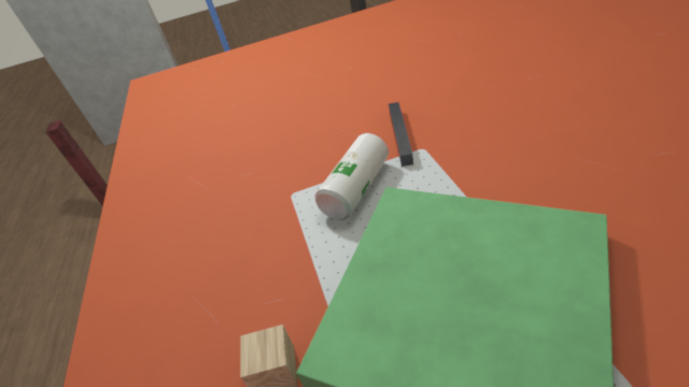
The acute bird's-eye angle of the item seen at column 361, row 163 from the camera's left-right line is 63°.
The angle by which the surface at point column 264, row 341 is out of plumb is 90°.
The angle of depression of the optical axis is 40°.
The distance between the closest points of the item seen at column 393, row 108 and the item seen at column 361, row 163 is 1.6 cm.
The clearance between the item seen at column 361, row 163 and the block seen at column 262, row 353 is 17.5 cm.
